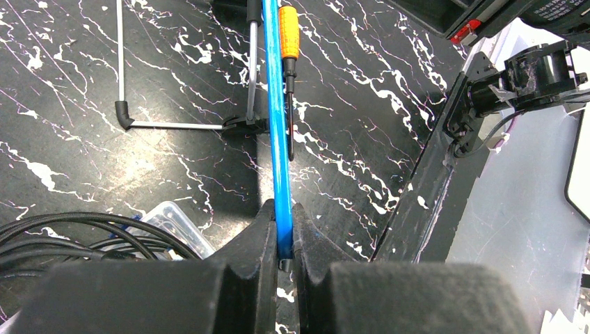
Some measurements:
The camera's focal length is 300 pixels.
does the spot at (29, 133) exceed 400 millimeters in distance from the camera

No.

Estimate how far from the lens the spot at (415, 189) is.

Somewhere near 447 millimeters.

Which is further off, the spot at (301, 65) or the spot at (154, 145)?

The spot at (301, 65), by depth.

